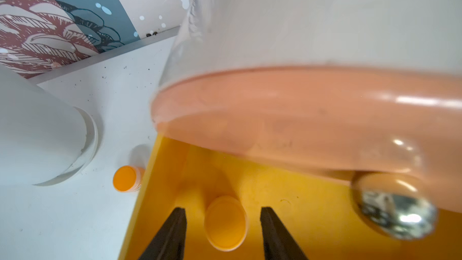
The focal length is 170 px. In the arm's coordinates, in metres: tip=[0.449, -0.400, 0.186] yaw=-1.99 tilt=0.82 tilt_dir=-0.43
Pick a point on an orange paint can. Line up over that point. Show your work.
Orange paint can: pixel (225, 223)
Where the gripper would land: (222, 195)
Error right in the picture ≈ 0.002 m
Error up in the picture ≈ -0.011 m
Picture right, in the arm's axes = (cos(yaw), sin(yaw)) = (cos(-1.99), sin(-1.99)) = (-0.407, -0.913)
Picture up, in the arm's axes = (-sin(yaw), cos(yaw)) = (0.913, -0.407)
Move = error right × picture right + error up × picture up = 0.002 × (-0.407, -0.913) + (-0.011) × (0.913, -0.407) = (-0.011, 0.003) m
New position = tip + move = (0.449, -0.400) + (-0.011, 0.003) = (0.438, -0.397) m
Distance to move = √((-0.011)² + 0.003²) = 0.011 m
Lined up to begin with (within 0.02 m)? 0.011 < 0.02, so yes
